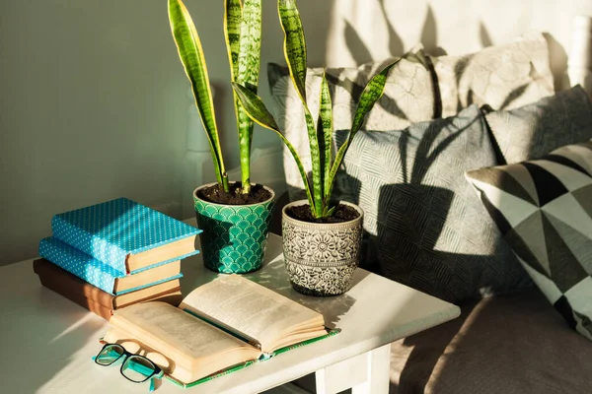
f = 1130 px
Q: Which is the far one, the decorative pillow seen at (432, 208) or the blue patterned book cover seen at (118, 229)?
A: The decorative pillow.
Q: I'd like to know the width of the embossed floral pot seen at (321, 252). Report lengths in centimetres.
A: 11.2 centimetres.
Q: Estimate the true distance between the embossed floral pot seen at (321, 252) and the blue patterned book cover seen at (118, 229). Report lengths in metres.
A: 0.290 metres.
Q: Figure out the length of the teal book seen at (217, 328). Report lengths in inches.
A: 11.5 inches.
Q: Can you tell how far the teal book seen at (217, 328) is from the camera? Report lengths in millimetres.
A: 1507 millimetres.
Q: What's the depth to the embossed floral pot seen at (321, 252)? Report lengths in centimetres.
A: 163.1 centimetres.
